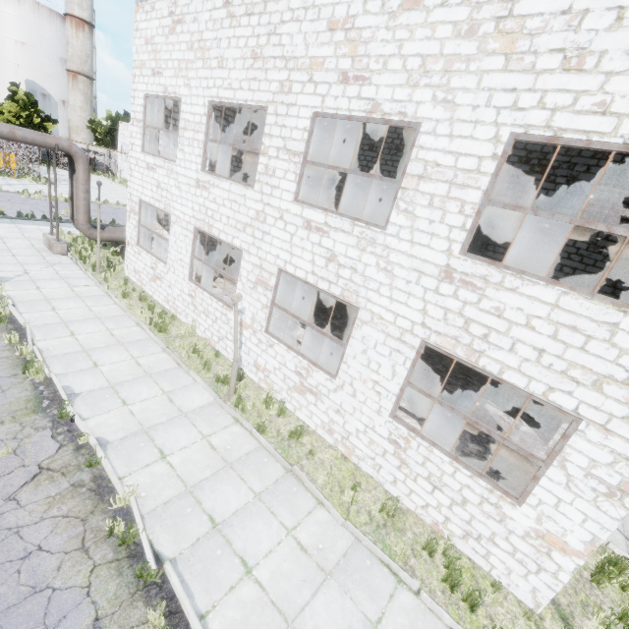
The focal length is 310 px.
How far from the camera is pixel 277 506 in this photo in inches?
261

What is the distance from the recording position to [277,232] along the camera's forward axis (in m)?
8.88

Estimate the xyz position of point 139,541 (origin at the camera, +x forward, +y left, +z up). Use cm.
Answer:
(542, 302, -390)

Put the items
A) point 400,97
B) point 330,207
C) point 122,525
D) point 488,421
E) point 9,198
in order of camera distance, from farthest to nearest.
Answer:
point 9,198 → point 330,207 → point 488,421 → point 400,97 → point 122,525

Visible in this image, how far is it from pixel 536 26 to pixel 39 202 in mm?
31155

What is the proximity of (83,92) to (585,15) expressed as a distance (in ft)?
354

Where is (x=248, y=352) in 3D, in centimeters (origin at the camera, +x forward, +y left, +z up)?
(1044, 220, -126)

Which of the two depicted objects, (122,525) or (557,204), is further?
(557,204)

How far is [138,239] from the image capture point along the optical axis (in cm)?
1444

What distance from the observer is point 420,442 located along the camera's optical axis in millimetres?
7031

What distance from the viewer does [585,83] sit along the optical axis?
4637mm

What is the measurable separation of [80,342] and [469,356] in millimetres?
11083

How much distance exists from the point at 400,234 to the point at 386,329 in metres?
2.12

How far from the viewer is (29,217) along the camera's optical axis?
779 inches

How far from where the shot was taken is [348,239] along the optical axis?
749 centimetres

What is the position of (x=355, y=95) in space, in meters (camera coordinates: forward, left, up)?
(6.90, -0.90, 4.80)

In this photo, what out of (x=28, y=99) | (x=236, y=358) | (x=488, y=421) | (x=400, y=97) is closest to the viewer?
(x=400, y=97)

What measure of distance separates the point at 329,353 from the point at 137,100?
1289 centimetres

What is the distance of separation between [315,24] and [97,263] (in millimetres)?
13356

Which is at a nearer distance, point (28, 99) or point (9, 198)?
point (9, 198)

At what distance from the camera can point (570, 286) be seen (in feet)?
16.7

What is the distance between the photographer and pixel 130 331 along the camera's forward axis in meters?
11.2

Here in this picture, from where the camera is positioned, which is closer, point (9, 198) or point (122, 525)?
point (122, 525)
